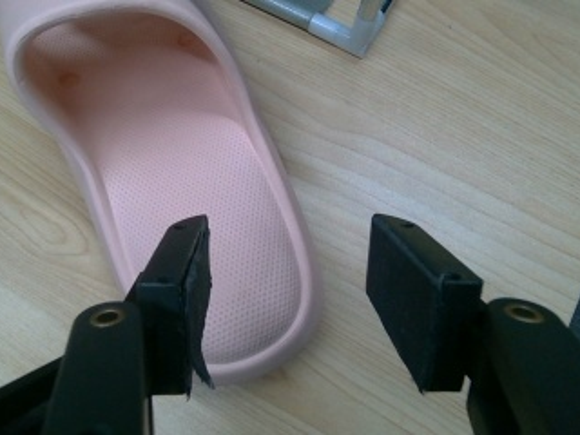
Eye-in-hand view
- How much distance separates the camera from the surface at (173, 368)? Reply in plain English.
- Looking through the camera, the surface at (173, 368) is about 0.072 m away.
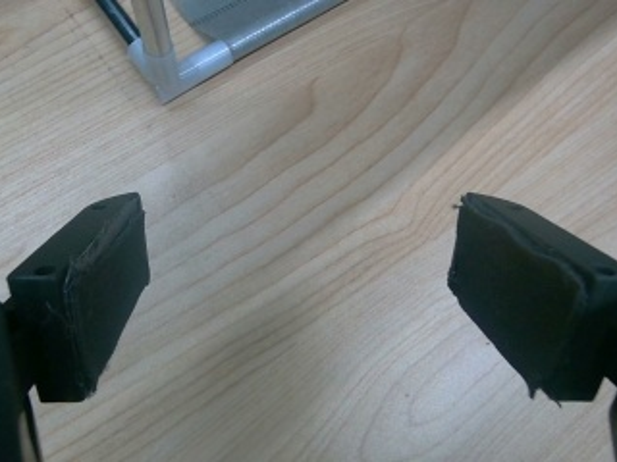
- How much distance separates the camera from the surface at (525, 120)? Reply in plain English.
- Looking through the camera, the surface at (525, 120) is about 0.194 m away.
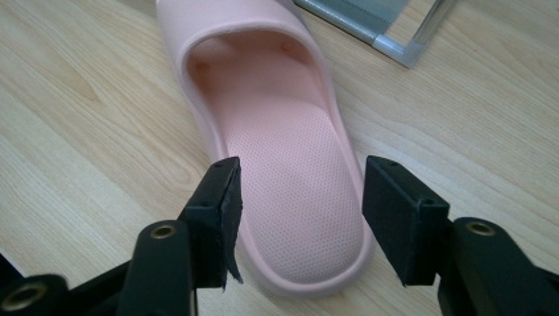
- How much distance separates the camera from the surface at (393, 29)? Reply in plain English.
- Looking through the camera, the surface at (393, 29) is about 0.236 m away.
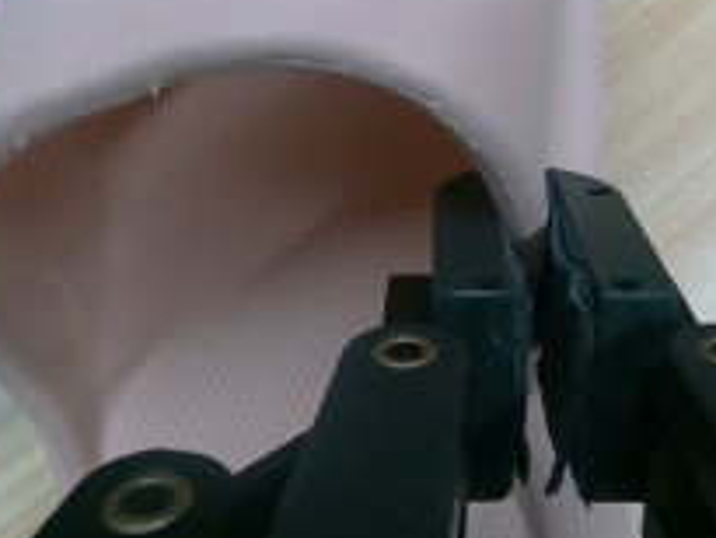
- How much distance separates the camera from the surface at (571, 232)? Reply in plain English.
- Looking through the camera, the surface at (571, 232) is about 0.095 m away.
